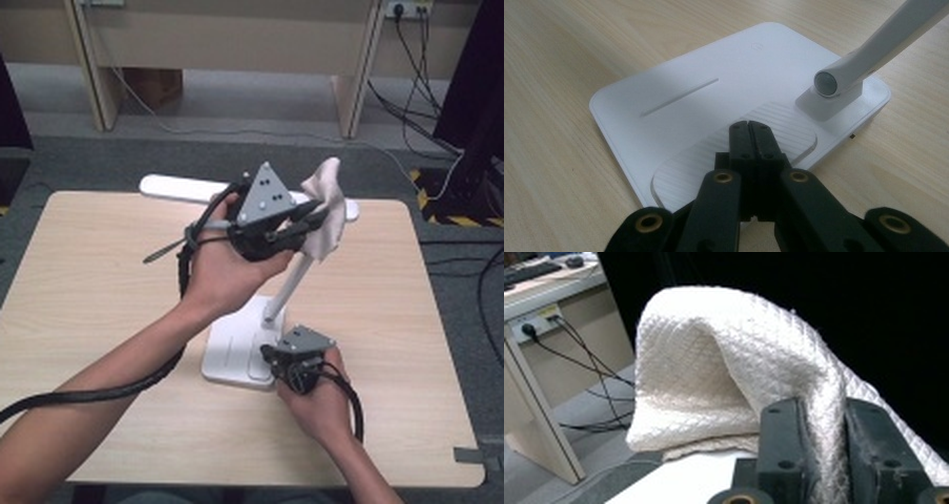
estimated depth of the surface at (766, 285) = 1.3m
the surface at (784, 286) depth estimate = 1.3m
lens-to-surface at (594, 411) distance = 2.3m
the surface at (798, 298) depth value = 1.2m
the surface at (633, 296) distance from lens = 1.5m
